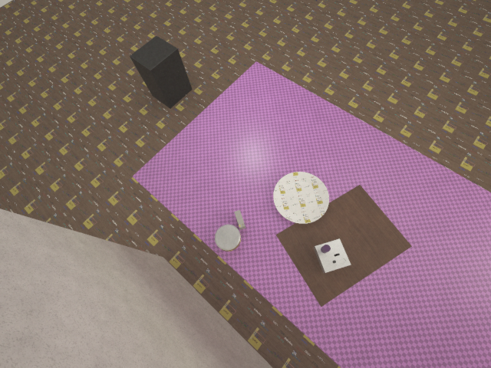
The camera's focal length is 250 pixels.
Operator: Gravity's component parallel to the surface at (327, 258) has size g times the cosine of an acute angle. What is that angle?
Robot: 90°
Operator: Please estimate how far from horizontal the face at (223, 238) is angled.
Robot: 0°
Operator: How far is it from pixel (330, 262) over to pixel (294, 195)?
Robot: 0.249 m
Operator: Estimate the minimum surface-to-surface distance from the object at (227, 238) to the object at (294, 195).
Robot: 0.150 m
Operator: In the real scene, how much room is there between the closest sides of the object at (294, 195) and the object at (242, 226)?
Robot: 0.121 m
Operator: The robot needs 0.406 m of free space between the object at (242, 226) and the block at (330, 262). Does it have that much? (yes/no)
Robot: no
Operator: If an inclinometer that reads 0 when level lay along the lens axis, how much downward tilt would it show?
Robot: 67°
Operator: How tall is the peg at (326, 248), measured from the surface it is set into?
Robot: 0.034 m
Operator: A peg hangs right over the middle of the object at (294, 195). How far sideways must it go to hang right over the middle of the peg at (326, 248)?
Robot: 0.191 m
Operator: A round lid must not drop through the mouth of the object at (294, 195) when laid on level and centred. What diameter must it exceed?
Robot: 0.190 m
